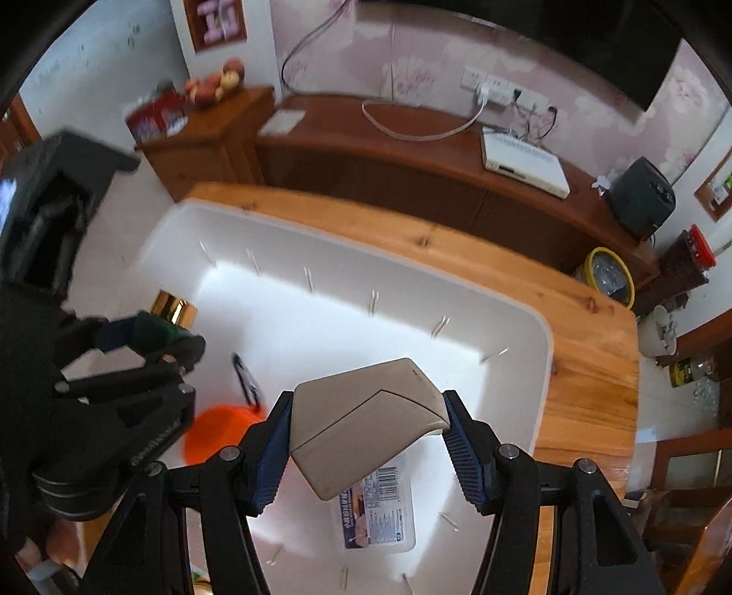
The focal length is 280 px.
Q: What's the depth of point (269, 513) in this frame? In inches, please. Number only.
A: 7.1
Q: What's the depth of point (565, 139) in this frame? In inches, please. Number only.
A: 29.5
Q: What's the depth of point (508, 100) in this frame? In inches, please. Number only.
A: 27.6
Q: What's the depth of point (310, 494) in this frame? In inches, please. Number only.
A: 7.5
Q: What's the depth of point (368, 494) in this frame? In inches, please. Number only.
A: 6.5
